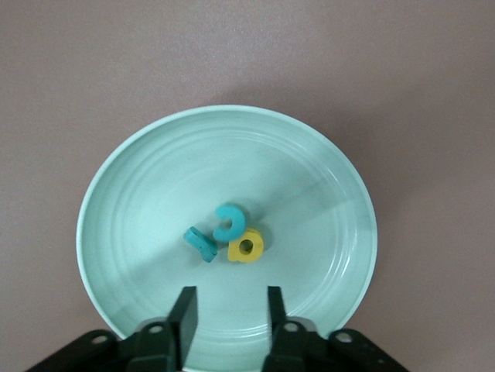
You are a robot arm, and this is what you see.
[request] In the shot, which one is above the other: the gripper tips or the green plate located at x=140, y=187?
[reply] the green plate located at x=140, y=187
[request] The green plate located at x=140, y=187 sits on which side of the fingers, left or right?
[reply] left
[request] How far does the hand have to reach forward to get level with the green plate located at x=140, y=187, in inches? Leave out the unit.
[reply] 1.5
